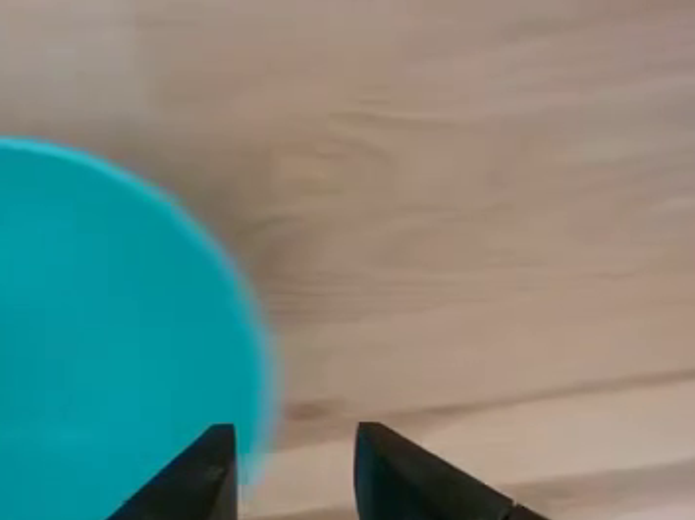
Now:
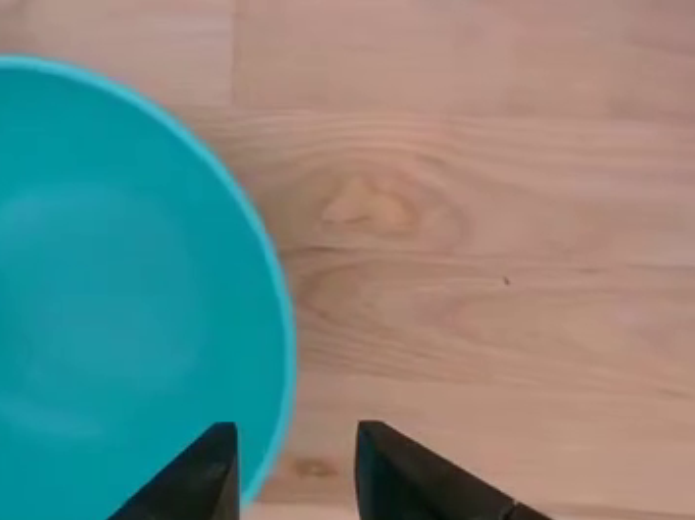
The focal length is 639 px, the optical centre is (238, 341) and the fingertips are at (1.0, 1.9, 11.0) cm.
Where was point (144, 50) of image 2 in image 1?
[55, 80]
